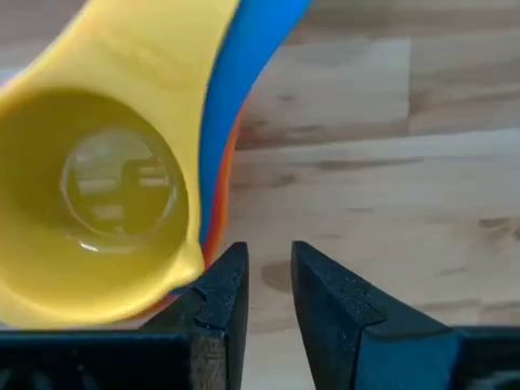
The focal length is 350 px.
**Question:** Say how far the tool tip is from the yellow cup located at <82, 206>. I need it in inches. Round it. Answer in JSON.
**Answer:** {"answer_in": 3}

